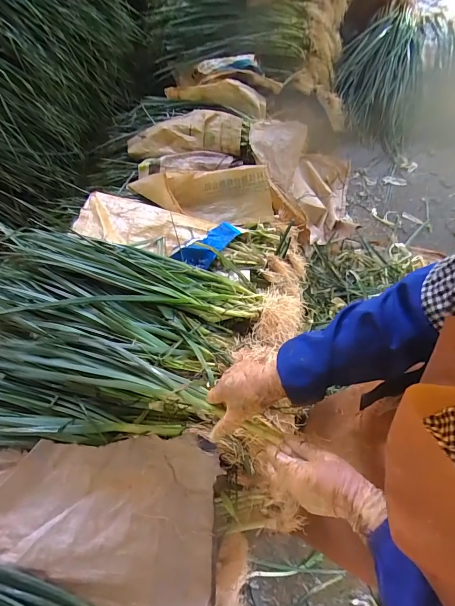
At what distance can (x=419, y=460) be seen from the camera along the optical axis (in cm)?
26.6

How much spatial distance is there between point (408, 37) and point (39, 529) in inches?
102.61

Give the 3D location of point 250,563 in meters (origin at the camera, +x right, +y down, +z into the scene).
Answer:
(0.078, 0.897, 1.148)

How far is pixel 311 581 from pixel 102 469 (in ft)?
3.155

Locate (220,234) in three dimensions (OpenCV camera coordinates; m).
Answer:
(-0.018, -0.182, 0.888)

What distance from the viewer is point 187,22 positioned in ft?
4.363

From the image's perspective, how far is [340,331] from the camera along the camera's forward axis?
1.431ft

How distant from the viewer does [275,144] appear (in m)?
1.354

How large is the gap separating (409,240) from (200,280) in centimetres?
130.1

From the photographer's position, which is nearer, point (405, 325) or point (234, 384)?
point (405, 325)

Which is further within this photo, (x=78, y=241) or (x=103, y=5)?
(x=103, y=5)

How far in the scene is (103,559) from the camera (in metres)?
0.616

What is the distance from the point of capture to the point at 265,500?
2.261 ft

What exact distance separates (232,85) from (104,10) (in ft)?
1.879

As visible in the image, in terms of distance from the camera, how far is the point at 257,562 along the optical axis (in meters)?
1.144

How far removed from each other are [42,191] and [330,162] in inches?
53.46

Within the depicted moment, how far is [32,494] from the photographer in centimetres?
64.5

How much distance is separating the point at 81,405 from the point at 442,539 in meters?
0.622

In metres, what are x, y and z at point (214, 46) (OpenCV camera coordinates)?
(-0.053, -1.065, 1.383)

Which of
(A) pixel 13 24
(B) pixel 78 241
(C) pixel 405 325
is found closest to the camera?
(C) pixel 405 325

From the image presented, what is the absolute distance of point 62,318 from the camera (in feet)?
2.395

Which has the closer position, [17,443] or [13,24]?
[17,443]

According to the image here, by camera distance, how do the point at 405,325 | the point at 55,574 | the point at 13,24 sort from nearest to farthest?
the point at 405,325 → the point at 55,574 → the point at 13,24
